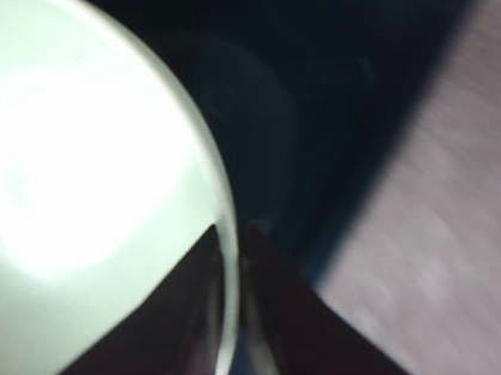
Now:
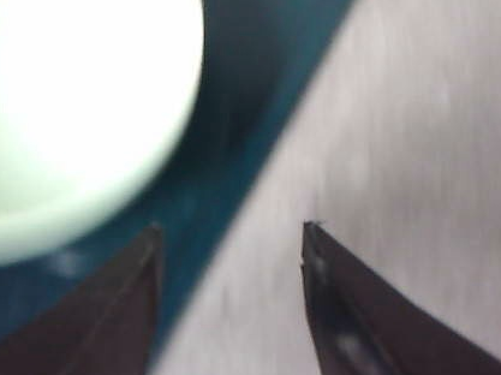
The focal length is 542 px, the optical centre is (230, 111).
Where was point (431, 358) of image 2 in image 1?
on the gripper
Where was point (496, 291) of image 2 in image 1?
out of view
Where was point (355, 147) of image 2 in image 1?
[419, 267]
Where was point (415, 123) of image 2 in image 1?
[493, 243]
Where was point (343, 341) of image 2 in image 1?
on the gripper
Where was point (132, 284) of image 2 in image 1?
on the gripper
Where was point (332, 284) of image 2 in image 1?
on the gripper
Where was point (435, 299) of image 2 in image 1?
out of view
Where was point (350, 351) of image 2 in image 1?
on the gripper
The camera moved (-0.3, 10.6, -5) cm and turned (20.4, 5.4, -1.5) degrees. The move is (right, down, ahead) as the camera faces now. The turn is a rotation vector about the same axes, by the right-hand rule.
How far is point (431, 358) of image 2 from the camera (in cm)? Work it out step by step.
Match in image 1: it moves with the camera, so can't triangulate
Estimated depth ≈ 7.2 cm
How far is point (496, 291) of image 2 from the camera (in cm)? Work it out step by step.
Match in image 1: out of view, so can't triangulate
Estimated depth ≈ 19.5 cm
